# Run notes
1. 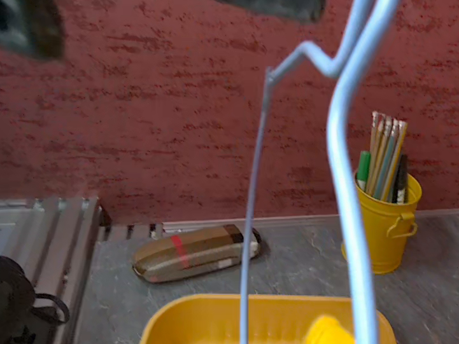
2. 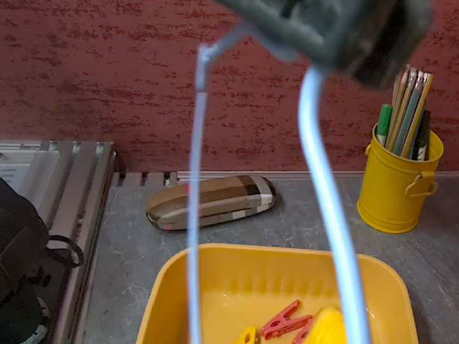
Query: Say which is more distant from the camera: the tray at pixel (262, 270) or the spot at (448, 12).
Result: The spot at (448, 12)
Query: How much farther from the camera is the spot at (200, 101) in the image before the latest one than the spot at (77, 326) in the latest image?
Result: 18.3 centimeters
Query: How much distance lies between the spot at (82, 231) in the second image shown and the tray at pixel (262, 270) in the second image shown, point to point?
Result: Approx. 23.3 centimeters
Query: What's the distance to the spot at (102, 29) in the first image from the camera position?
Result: Approx. 60.4 centimeters
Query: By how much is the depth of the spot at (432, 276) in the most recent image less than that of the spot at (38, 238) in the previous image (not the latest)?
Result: 15.5 centimeters
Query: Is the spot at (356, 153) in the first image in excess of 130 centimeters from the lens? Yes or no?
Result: No
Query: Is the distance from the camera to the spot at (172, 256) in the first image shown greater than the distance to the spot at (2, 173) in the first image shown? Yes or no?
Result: No
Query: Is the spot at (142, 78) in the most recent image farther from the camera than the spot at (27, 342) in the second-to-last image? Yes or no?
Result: Yes
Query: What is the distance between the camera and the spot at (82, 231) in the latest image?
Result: Approx. 57.3 centimeters
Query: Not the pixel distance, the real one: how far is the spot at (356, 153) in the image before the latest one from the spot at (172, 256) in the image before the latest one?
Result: Approx. 33.8 centimeters
